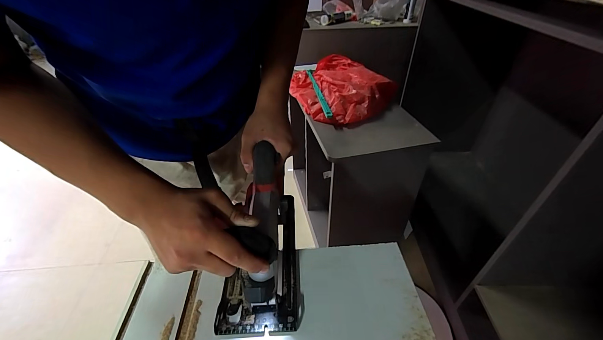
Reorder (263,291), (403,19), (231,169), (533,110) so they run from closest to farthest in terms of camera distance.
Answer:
(263,291) → (231,169) → (533,110) → (403,19)

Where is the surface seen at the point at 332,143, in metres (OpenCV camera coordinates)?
(0.093, -0.080, 0.785)

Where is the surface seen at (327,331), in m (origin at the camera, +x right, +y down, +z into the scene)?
(0.032, 0.201, 0.328)

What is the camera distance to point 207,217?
0.275 metres

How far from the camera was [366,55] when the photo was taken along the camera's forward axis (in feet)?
4.736

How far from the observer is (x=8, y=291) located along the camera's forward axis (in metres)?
1.152

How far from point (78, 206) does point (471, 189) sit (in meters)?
2.214

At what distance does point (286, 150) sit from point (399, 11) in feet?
4.528

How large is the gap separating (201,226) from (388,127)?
71.7cm

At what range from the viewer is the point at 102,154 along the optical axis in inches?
11.46

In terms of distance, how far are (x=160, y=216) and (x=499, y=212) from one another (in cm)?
141.8

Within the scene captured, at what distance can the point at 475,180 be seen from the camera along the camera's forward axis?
1.390m

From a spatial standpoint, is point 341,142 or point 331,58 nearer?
point 341,142

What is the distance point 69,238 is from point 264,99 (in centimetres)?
157.1

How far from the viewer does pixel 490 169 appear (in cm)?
134.1

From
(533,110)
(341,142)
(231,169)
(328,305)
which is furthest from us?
(533,110)

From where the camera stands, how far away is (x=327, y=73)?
103.9cm

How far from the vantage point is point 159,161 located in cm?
47.5

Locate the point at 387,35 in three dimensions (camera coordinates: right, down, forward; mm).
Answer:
(458, -711, 1399)

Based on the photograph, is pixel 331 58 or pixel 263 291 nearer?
pixel 263 291

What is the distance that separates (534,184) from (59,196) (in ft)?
8.118

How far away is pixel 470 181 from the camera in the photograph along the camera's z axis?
1406 mm
